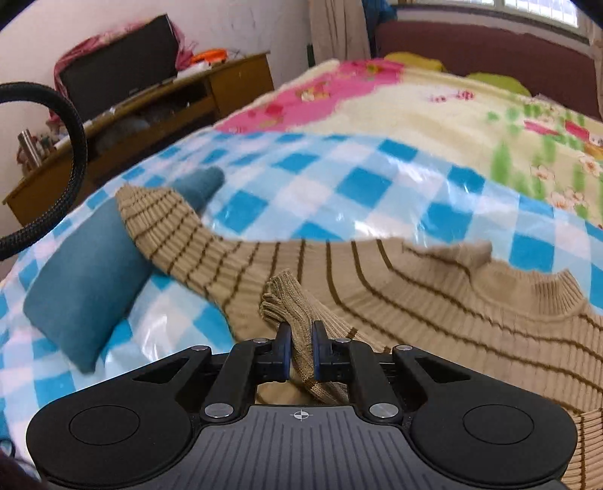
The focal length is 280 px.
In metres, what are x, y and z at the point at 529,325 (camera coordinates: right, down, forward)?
(0.196, 0.058, 0.179)

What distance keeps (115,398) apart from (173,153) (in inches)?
27.42

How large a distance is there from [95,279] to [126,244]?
2.22 inches

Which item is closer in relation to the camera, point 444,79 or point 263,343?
point 263,343

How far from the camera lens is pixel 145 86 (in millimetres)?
1062

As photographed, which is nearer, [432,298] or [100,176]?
[432,298]

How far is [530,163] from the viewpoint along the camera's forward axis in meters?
0.330

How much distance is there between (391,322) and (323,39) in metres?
2.244

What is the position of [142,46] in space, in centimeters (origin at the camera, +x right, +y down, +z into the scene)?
(-81.1, -107.4, 92.7)

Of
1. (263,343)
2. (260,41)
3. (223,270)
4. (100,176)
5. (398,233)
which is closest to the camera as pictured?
(263,343)

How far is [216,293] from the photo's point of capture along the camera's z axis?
23.5 cm

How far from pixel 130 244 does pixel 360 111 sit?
1.727 feet

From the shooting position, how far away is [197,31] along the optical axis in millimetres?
1223

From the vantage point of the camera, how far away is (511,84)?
39.93 inches

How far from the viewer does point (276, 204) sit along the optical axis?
1.103 ft

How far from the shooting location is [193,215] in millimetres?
293

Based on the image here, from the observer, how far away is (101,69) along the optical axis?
0.833 meters

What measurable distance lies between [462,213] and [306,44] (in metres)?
2.316

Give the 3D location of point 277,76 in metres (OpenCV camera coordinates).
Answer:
(-0.199, -1.396, 1.817)

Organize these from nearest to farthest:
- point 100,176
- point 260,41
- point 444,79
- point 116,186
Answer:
point 116,186
point 444,79
point 100,176
point 260,41

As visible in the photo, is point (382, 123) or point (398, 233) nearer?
point (398, 233)

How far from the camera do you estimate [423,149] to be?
381 millimetres

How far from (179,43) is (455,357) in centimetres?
170.3
